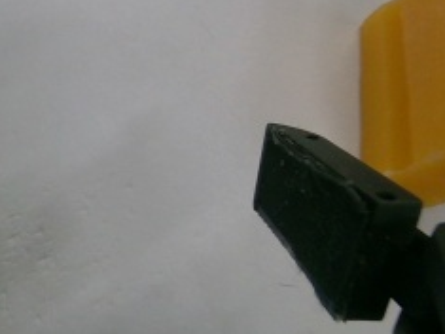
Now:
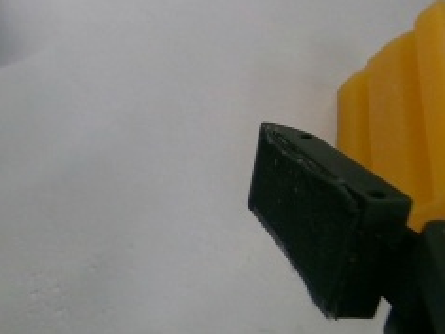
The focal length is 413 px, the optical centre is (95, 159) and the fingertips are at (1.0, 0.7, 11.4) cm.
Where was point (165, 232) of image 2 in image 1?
[170, 171]
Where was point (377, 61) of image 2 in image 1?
out of view
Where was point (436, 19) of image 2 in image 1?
out of view
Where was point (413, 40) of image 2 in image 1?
out of view
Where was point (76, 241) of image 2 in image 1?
[64, 178]
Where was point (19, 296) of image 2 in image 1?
out of view
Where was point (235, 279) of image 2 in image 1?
[252, 227]
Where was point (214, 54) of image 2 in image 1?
out of view
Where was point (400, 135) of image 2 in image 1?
out of view
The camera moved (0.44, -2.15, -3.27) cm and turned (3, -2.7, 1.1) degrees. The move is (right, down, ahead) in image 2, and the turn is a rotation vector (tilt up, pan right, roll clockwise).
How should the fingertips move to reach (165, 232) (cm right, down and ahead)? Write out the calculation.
Match in image 1: (170, 171)
Lens distortion: small
Without the rotation = (170, 171) rotated by (-3, 2.7, -1.1) degrees = (191, 191)
Disparity in y = 191 - 232 = -41 px
Pixels from centre = 191 - 159 = 32 px
Depth = (focal length * move down - pixels from centre * move ahead) / disparity = (413 * (-2.15) - 32 * (-3.27)) / (-41) = (-887.95 - (-104.64)) / (-41) = -783.31 / (-41) = 19.1 cm
Right of the camera = (x - centre x) * depth / focal length = (165 - 95) * 19.1 / 413 = 3.2 cm
Down from the camera = (y - centre y) * depth / focal length = (232 - 159) * 19.1 / 413 = 3.4 cm
Offset = (right, down, depth) - fingertips = (3.2, 3.4, 19.1) - (1.0, 0.7, 11.4) = (2.2, 2.7, 7.7) cm
Between the fingers? no
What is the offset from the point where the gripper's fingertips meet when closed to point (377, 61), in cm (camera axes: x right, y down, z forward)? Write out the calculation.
Match in image 1: out of view, so can't triangulate
Depth by eye ~ 22.3 cm
Right of the camera ~ 15.5 cm
Down from the camera ~ -5.4 cm
Offset = (right, down, depth) - fingertips = (15.5, -5.4, 22.3) - (1.0, 0.7, 11.4) = (14.5, -6.1, 10.9) cm
Between the fingers? no
